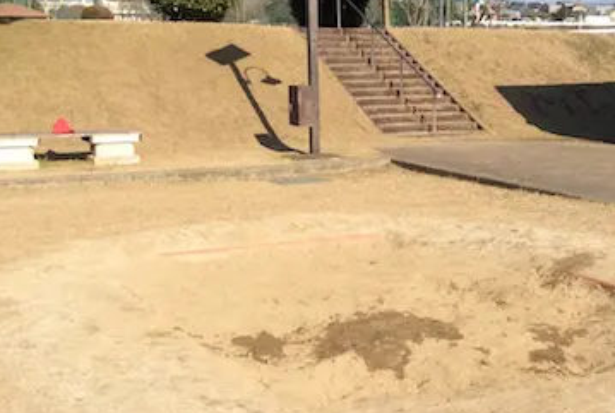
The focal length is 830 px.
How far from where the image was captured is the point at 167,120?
1658cm

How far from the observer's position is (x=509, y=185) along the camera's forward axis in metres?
11.1

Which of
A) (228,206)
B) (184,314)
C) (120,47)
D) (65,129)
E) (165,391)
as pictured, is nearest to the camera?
(165,391)

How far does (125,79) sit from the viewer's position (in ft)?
58.5

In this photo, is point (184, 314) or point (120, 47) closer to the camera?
point (184, 314)

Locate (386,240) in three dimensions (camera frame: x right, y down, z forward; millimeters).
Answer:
(787, 340, 8314)

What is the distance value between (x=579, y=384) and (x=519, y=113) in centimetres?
1577

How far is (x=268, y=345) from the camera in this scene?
566cm

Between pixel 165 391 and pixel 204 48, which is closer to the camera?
pixel 165 391

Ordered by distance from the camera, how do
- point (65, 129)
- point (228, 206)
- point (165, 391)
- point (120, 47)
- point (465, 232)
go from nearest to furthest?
point (165, 391), point (465, 232), point (228, 206), point (65, 129), point (120, 47)

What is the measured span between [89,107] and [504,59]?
11.3m

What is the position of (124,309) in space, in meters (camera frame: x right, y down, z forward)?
(-1.31, 0.73, 6.22)

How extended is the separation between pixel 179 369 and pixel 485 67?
18.2m

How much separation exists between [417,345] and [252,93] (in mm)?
13158

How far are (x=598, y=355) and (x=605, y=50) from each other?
21.2 m

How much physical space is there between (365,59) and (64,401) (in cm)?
1733

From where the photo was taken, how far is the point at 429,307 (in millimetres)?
6249

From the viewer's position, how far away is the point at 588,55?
23651mm

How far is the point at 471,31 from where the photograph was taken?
2352 centimetres

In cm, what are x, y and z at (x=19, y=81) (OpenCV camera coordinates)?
(-573, -252, 1715)

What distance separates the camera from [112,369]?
4947mm

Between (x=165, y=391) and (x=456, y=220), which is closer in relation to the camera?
(x=165, y=391)

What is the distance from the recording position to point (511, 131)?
60.5ft
